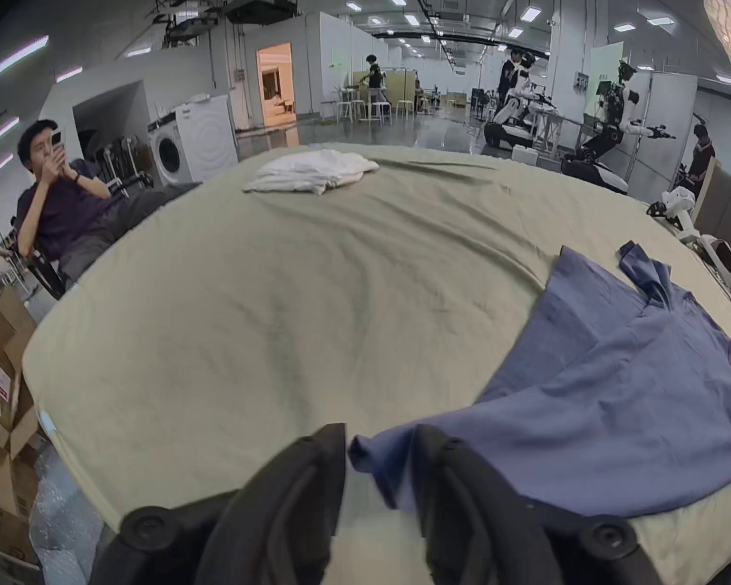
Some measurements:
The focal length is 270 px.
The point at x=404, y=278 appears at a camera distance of 30.3 cm.
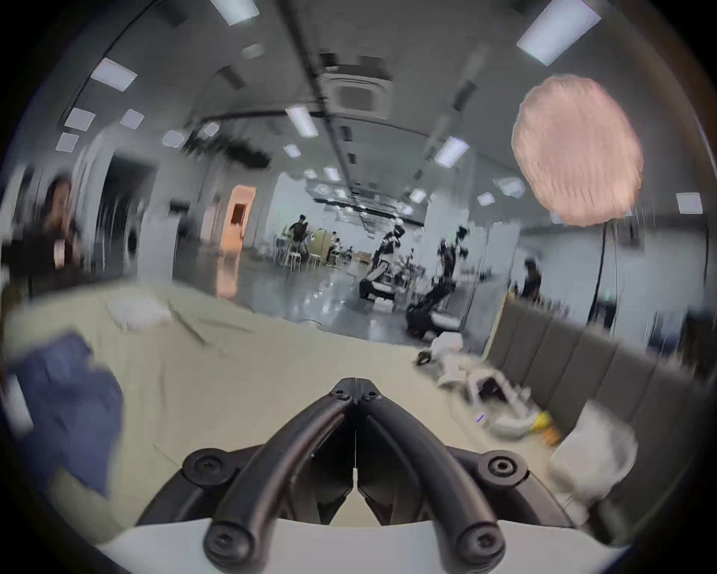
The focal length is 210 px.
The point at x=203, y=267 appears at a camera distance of 340.6 cm.
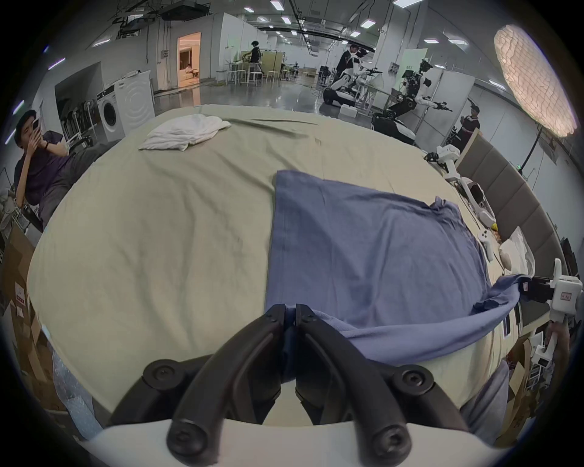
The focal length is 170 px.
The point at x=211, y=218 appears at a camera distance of 26.6 cm.
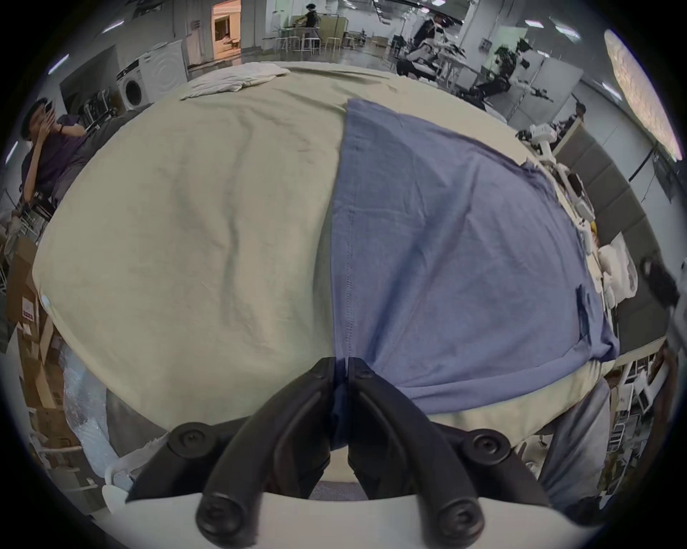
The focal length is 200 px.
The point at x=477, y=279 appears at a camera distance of 17.3 cm.
